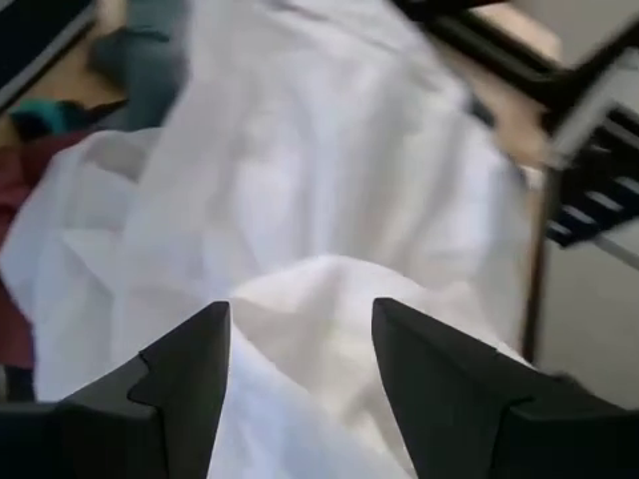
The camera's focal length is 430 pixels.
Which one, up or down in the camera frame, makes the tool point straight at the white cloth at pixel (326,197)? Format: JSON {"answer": "up"}
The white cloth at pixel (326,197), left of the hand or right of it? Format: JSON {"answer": "right"}
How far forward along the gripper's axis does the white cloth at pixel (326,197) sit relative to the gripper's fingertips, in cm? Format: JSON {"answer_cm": 8.5}
